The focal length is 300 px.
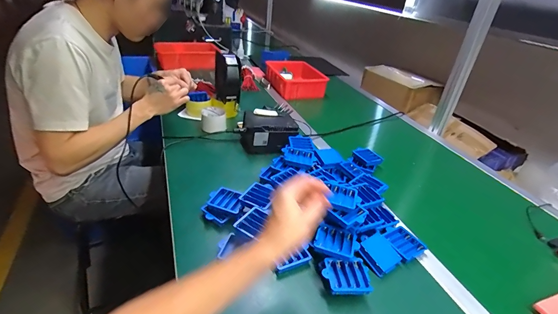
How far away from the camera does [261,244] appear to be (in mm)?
387

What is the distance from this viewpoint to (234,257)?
379mm

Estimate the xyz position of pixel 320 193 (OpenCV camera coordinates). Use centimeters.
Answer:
(6.2, 5.4, 45.0)

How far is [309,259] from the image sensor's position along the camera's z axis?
550mm

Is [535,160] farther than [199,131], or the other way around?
[535,160]

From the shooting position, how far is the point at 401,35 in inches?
85.83

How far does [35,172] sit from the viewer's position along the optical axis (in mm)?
836

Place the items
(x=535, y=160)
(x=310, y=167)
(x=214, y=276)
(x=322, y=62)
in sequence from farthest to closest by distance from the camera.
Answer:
(x=322, y=62)
(x=535, y=160)
(x=310, y=167)
(x=214, y=276)

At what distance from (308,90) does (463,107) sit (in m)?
0.82

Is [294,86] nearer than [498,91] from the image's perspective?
Yes

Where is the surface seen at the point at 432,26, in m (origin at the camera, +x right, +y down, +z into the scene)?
(1.032, -0.878, 2.035)

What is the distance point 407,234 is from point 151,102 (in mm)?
725

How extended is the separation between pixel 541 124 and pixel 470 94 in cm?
30.0

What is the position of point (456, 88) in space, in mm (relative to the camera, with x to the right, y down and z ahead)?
(585, -224, 997)

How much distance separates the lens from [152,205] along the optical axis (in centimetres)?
96.4

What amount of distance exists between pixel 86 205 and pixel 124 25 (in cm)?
52.4

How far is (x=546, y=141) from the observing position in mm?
1294

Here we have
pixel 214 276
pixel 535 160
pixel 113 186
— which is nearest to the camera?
pixel 214 276

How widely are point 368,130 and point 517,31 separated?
4.208 ft

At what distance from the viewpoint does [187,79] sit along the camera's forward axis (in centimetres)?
100.7

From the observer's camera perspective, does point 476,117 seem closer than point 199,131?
No

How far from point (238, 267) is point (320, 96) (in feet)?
3.38

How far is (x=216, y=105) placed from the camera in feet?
3.29
